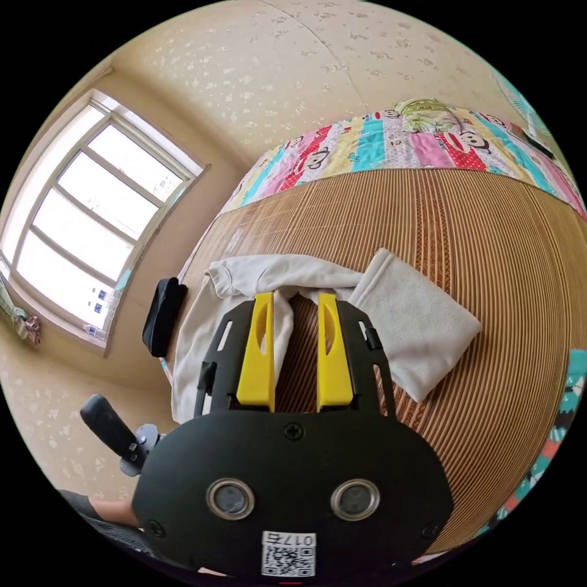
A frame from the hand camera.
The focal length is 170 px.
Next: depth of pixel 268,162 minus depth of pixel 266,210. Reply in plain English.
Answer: Around 38.4 centimetres deeper.
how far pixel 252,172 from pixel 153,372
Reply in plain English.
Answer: Straight line: 211.1 centimetres.
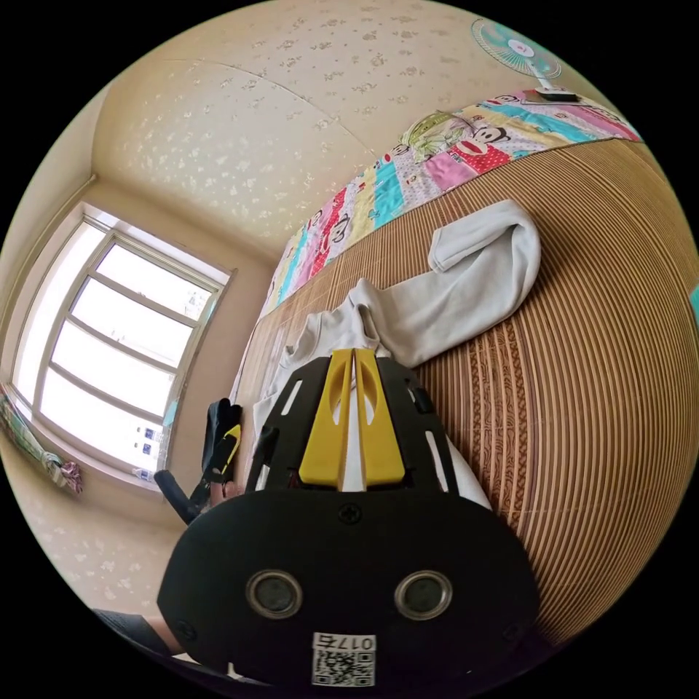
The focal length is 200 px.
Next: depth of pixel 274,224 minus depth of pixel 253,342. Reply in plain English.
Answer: Around 32.8 centimetres deeper.
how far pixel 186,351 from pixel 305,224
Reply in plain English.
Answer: Straight line: 151.5 centimetres.
